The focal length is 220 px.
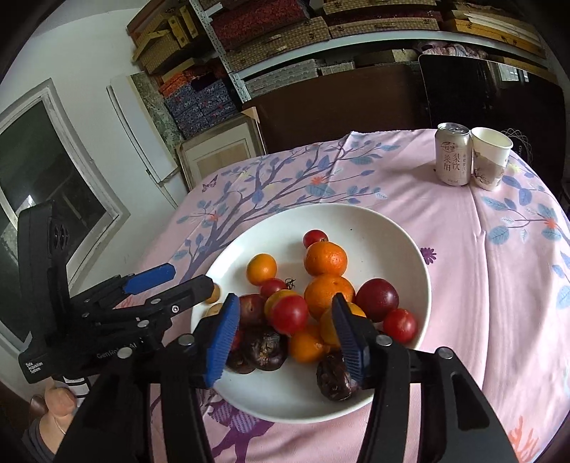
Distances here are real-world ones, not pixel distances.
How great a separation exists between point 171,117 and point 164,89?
23.3cm

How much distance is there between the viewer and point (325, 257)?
209mm

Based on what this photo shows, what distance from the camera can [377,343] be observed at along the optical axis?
0.241ft

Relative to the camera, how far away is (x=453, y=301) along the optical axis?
6.46 inches

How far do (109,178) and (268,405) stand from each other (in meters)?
1.386

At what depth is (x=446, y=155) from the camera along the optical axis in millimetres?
239

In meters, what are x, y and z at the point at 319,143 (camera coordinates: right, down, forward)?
(0.084, -0.256, 0.520)

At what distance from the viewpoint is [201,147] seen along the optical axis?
1.206 meters

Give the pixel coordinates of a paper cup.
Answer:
[492, 157]

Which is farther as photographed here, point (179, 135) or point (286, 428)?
point (179, 135)

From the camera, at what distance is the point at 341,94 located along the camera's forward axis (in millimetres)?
832

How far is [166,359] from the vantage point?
0.202 ft

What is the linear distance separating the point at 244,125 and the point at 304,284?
107.7 centimetres

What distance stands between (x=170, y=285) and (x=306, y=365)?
11.08 inches

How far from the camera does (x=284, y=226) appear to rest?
29.8cm

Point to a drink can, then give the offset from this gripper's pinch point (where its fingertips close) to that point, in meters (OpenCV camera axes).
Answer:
(453, 159), offset (0.242, -0.159, 0.104)

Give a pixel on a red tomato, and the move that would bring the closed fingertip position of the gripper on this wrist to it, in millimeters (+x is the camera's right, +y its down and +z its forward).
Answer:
(289,313), offset (1, 19, 37)

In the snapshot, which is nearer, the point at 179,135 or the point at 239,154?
the point at 239,154

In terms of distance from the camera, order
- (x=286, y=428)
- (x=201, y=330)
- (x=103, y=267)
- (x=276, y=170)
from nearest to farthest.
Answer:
1. (x=201, y=330)
2. (x=286, y=428)
3. (x=276, y=170)
4. (x=103, y=267)

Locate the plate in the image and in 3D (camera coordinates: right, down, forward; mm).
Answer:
[392, 232], at (114, -12, 218)

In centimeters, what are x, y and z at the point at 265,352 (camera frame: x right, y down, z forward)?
(-1.8, 9.3, 17.0)
